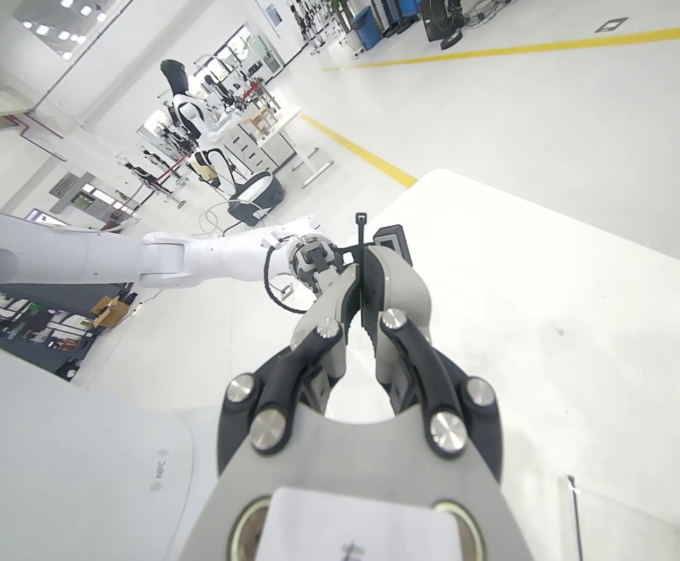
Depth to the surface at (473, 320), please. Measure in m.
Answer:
Looking through the camera, the surface at (473, 320) is about 0.43 m away.
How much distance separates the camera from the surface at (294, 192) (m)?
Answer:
The distance from the camera to the surface at (294, 192) is 2.86 m.
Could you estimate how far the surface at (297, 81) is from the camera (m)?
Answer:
From the lens, the surface at (297, 81) is about 5.82 m away.
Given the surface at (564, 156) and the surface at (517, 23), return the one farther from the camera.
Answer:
As for the surface at (564, 156) and the surface at (517, 23), the farther away is the surface at (517, 23).
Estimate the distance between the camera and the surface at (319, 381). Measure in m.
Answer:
From the viewpoint of this photo, the surface at (319, 381) is 0.08 m away.
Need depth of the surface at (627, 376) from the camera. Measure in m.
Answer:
The camera sees the surface at (627, 376) at a depth of 0.30 m.
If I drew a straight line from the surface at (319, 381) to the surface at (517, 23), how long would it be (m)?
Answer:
The distance separating the surface at (319, 381) and the surface at (517, 23) is roughly 3.54 m.
